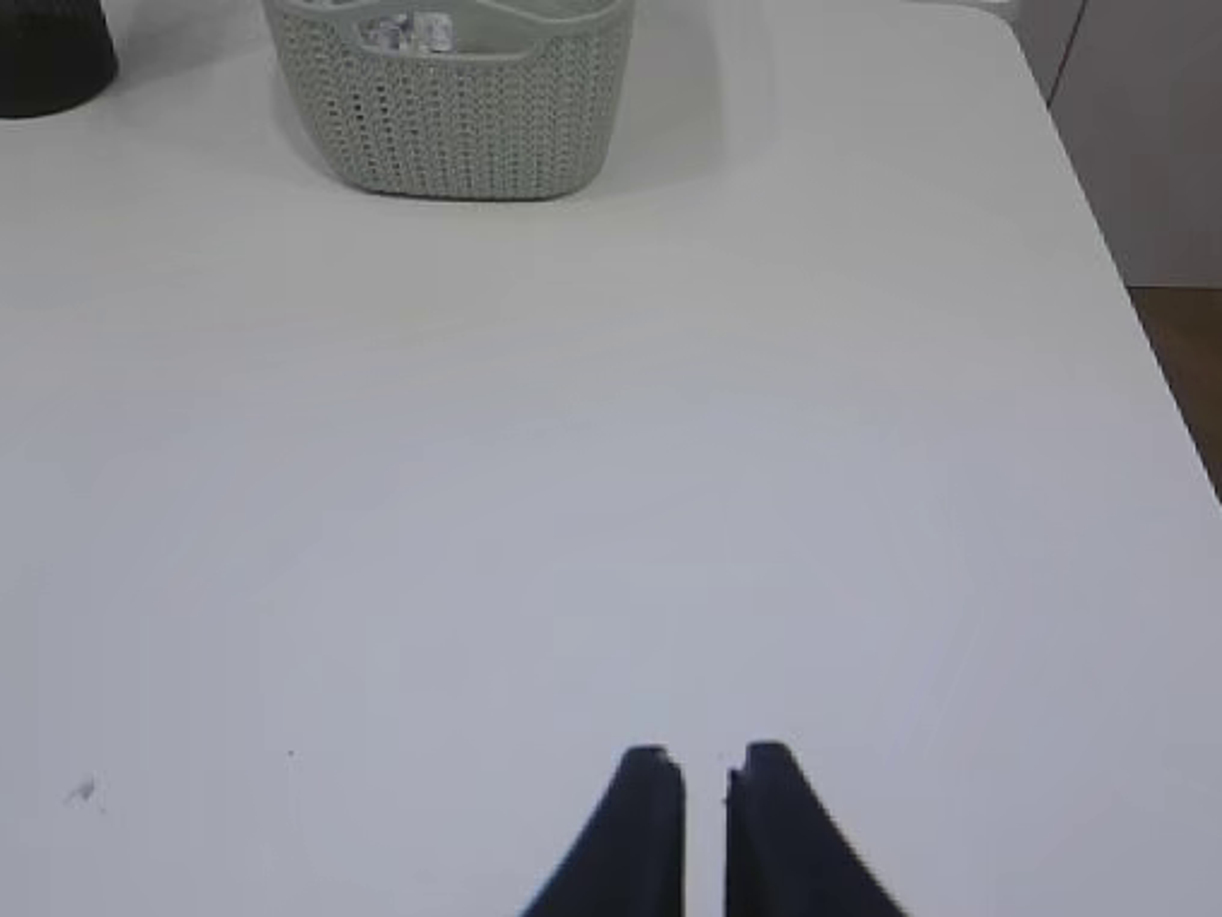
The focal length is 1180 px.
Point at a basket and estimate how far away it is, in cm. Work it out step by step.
Location: (455, 109)
Edges: (294, 101), (617, 101)
Apparent size = 617 - 294 = 323 px
Real size ~ 13.4 cm
Depth = focal length * real size / apparent size = 1180 * 13.4 / 323 = 49.0 cm
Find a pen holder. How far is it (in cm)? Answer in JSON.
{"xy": [22, 61], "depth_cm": 52.6}
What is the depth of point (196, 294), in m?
0.478
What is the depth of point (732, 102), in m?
0.602
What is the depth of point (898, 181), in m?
0.572
